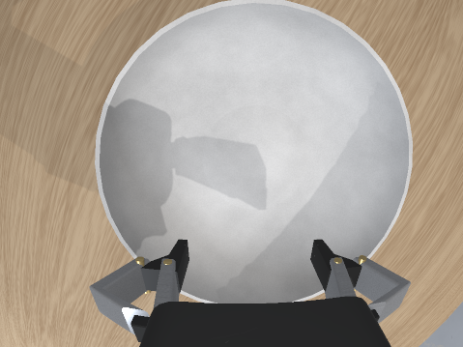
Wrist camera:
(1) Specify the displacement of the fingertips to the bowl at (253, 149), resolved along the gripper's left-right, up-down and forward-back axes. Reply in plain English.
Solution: 0.1 inches to the right, 2.1 inches up and 1.6 inches forward in the hand's frame.
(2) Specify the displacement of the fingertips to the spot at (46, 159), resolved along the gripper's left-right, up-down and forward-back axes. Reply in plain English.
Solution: 6.8 inches to the left, 2.0 inches up and 1.6 inches forward in the hand's frame.
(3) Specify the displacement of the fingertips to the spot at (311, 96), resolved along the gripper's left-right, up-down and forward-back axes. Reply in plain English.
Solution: 1.6 inches to the right, 3.6 inches up and 1.4 inches forward in the hand's frame.
